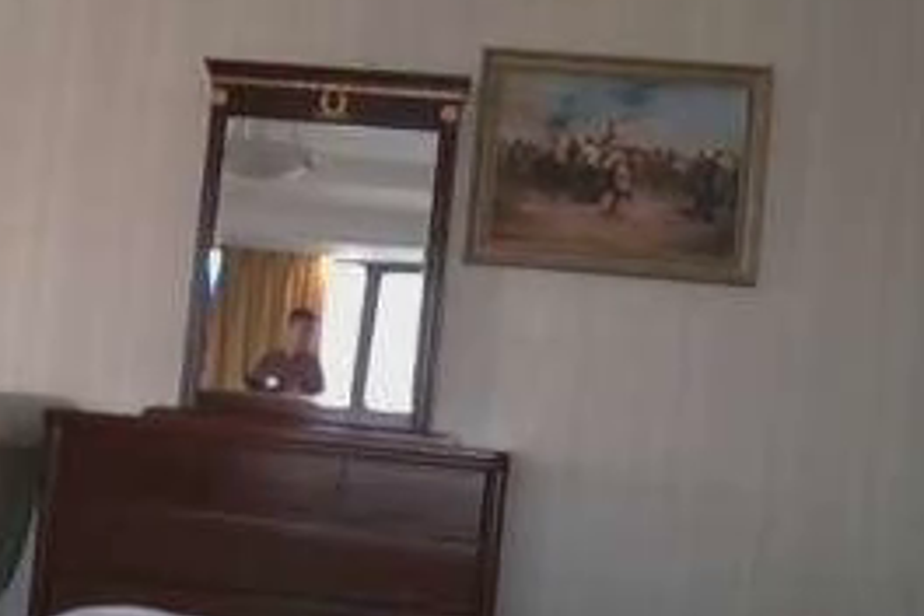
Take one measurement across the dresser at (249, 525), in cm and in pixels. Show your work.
Actual size ≈ 112.1 cm
Edges: (43, 506), (500, 550)
Apparent size = √((500 − 43)² + (550 − 506)²) = 459 px
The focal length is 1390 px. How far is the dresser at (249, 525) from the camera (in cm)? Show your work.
Distance from the camera = focal length × actual size / apparent size = 1390 × 112.1 / 459 = 339.5 cm
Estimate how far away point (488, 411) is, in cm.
376.1
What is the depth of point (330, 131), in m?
3.79
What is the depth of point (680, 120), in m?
3.74
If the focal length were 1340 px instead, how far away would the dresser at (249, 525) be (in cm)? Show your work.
Distance from the camera = focal length × actual size / apparent size = 1340 × 112.1 / 459 = 327.3 cm
